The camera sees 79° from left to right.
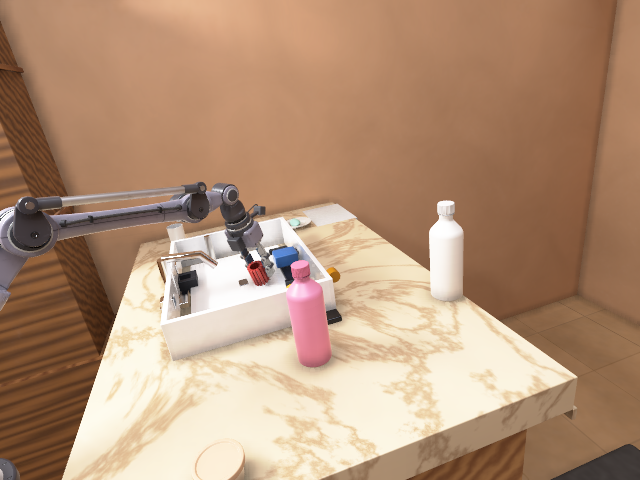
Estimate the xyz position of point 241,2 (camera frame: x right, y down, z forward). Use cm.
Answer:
(-27.1, -82.1, 134.1)

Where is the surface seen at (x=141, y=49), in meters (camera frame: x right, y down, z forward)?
(-0.597, -0.637, 1.298)

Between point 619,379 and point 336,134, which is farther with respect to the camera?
point 619,379

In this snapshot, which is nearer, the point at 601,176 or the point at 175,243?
the point at 175,243

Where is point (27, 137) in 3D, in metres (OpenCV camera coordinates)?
(-0.861, -0.302, 1.142)

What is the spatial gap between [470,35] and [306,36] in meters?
0.717

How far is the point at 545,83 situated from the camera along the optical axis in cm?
182.1

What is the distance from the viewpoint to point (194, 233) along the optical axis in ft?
5.021

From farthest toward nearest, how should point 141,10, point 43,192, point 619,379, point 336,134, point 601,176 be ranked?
1. point 601,176
2. point 619,379
3. point 336,134
4. point 141,10
5. point 43,192

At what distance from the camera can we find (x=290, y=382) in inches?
27.26

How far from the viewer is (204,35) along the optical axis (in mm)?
1340

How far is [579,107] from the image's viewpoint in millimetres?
1926

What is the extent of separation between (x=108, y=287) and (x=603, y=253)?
2484mm

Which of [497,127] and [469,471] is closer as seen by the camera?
[469,471]

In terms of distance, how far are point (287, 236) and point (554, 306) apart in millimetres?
1891

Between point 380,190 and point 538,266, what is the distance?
1135 millimetres

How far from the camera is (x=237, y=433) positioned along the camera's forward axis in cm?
60.4

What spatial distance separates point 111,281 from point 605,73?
2.454 metres

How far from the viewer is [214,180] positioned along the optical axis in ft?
4.946

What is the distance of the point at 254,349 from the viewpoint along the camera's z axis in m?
0.794

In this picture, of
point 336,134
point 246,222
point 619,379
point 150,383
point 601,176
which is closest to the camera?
point 150,383

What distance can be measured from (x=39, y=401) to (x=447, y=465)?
1303 mm

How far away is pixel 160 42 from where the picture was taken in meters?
1.308
